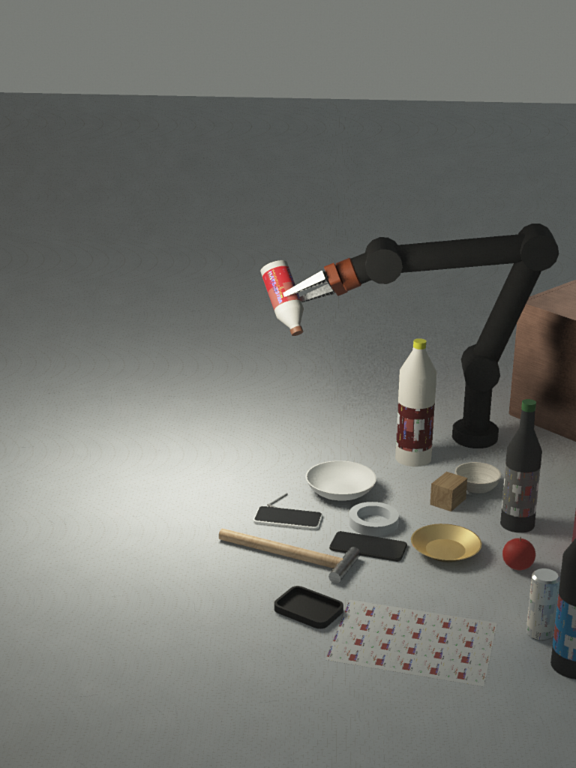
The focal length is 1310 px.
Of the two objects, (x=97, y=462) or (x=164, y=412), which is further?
(x=164, y=412)

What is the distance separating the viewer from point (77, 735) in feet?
7.378

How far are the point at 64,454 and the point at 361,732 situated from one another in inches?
48.57

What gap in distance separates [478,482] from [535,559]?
34.4cm

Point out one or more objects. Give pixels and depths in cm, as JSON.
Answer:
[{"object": "bowl", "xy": [340, 480], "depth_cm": 308.9}, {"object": "can", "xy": [543, 604], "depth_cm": 248.1}]

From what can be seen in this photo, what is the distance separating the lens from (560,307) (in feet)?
10.751

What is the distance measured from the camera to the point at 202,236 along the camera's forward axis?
189.32 inches

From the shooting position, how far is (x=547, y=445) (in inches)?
129.15

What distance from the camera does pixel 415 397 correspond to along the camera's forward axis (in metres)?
3.095

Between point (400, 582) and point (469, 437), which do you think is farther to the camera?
point (469, 437)

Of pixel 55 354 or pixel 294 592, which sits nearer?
pixel 294 592

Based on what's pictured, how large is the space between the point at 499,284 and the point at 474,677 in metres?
2.176

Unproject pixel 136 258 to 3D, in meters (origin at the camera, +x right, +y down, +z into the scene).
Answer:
(-0.528, -0.439, 4.573)

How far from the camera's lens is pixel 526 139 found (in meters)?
6.242

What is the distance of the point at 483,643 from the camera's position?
8.223 ft

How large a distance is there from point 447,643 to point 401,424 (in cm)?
75.1

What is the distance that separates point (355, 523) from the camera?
113.25 inches

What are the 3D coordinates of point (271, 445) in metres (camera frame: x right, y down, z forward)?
(-0.042, 0.153, 3.266)
